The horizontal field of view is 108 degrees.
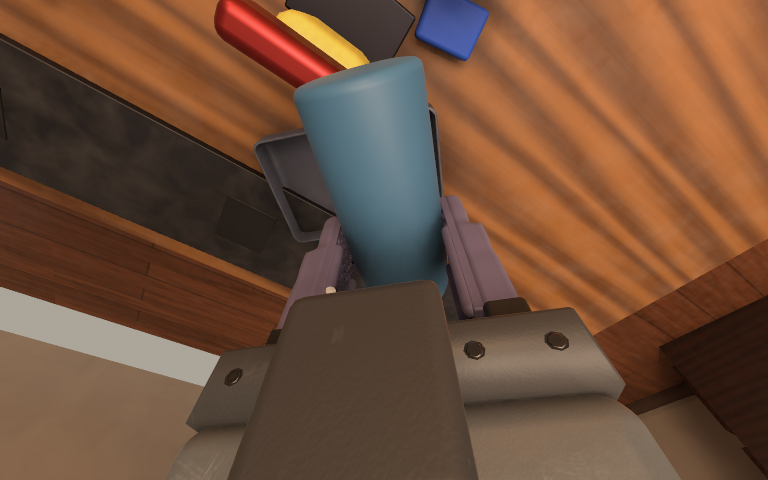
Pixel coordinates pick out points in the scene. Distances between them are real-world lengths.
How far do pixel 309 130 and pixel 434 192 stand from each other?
0.058 m

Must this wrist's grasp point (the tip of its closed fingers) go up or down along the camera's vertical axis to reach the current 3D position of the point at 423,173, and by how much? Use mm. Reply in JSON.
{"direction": "up", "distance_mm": 20}

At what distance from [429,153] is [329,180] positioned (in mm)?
43

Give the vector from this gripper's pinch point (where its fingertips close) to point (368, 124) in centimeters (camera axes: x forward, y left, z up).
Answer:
(-6.2, 1.1, 3.2)

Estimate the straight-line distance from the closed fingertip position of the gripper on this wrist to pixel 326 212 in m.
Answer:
0.272

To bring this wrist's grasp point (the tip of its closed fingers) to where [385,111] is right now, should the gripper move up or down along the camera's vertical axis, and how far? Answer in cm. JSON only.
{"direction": "up", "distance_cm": 3.6}

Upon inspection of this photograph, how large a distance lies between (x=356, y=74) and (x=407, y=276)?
0.285 ft

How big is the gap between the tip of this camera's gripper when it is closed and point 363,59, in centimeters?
14.0

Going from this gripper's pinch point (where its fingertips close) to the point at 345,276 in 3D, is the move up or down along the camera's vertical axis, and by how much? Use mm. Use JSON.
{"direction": "down", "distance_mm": 25}

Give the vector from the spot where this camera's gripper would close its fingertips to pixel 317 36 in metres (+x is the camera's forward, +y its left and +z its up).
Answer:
(0.028, 0.050, 0.128)

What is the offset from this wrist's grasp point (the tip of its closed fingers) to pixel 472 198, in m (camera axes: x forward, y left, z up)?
(0.251, -0.122, 0.053)

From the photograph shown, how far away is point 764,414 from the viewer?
142.0 cm

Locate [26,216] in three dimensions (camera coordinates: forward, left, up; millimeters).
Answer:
(1354, 1719, 113)

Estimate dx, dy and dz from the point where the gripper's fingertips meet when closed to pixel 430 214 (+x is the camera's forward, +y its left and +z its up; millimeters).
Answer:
(-32, -15, 4)

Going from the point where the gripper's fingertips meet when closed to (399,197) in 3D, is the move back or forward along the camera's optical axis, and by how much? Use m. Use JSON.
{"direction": "back", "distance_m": 0.045}

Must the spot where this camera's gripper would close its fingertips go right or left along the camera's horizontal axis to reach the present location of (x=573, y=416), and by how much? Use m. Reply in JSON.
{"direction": "right", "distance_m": 0.028}

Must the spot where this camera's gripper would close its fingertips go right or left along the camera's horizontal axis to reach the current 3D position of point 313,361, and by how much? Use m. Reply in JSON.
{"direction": "left", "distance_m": 0.018}

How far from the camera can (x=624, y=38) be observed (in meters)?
0.297

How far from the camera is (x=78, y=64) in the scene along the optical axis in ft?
1.043

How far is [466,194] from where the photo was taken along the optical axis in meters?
0.405
